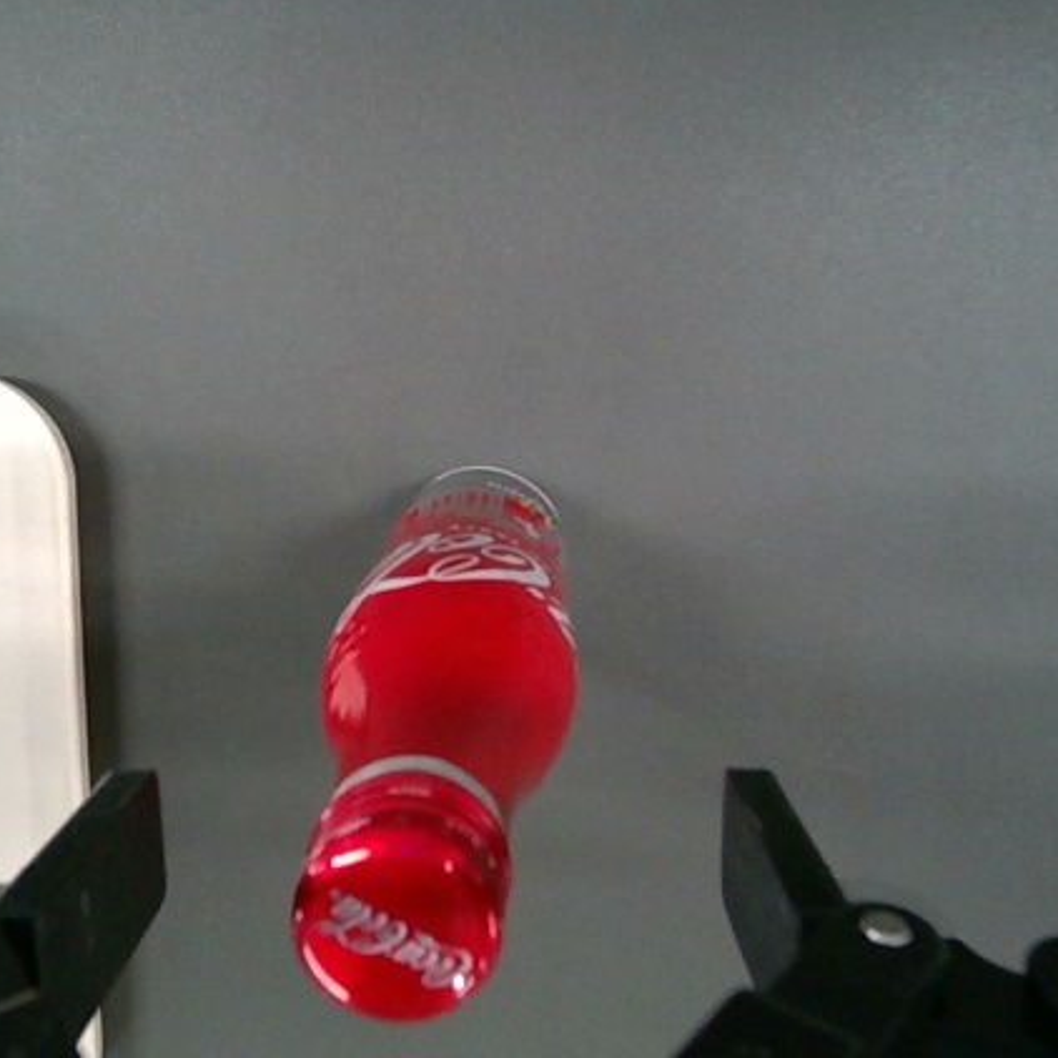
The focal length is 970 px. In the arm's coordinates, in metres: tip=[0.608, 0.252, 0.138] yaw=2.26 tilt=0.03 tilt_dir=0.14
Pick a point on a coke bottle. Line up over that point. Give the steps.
Coke bottle: pixel (432, 778)
Where the gripper would land: (432, 789)
Offset right in the image ≈ 0.003 m
Offset up in the image ≈ 0.011 m
Image right, in the arm's axes = (cos(yaw), sin(yaw)) = (cos(2.26), sin(2.26)) = (-0.636, 0.772)
Image up, in the arm's axes = (-sin(yaw), cos(yaw)) = (-0.772, -0.636)
Move = offset right * image right + offset up * image up = 0.003 * (-0.636, 0.772) + 0.011 * (-0.772, -0.636) = (-0.010, -0.005) m
Goal = tip + move = (0.608, 0.252) + (-0.010, -0.005) = (0.598, 0.247) m
Length of the move = sqrt((-0.010)^2 + (-0.005)^2) = 0.011 m
Already lined up (within 0.02 m)? 0.011 < 0.02, so yes
